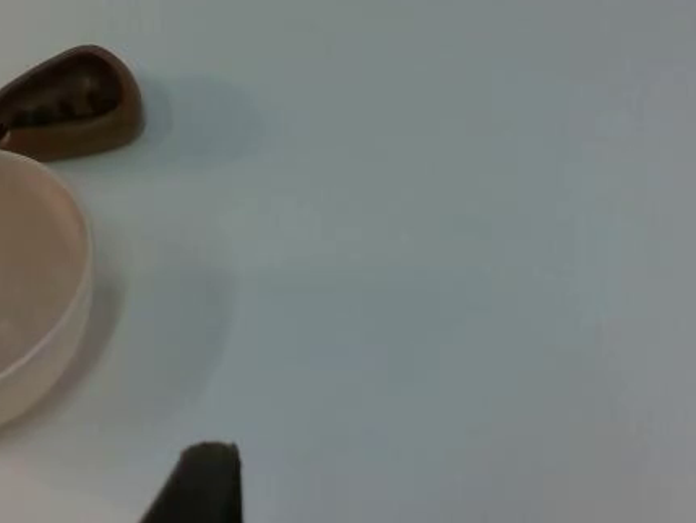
The cup seen at (60,103) is at a depth of 55.4 cm.
The camera sees the spot at pixel (463,436) at a depth of 43.3 cm.
The camera is separated from the spot at pixel (137,322) by 47.7 cm.
